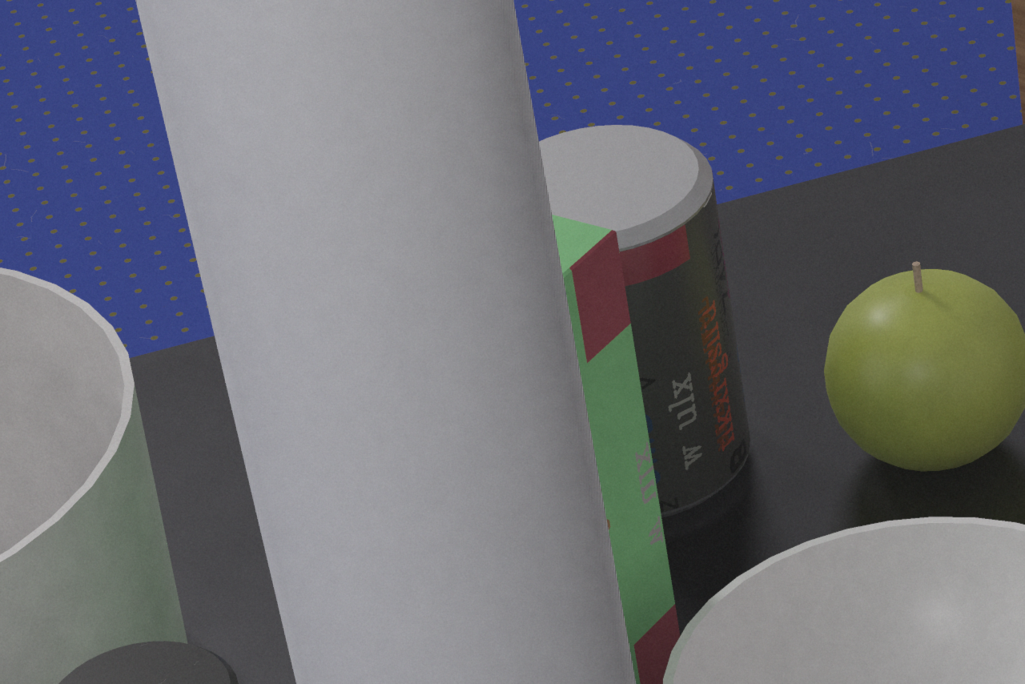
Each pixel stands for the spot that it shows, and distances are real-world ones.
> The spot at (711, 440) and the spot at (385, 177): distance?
roughly 0.51 m
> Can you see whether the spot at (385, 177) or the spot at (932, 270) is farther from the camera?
The spot at (932, 270) is farther.
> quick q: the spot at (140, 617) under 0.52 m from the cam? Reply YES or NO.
NO
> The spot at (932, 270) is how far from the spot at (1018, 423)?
Somewhere around 0.06 m.
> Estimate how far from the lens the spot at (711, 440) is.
Roughly 1.34 m from the viewpoint.
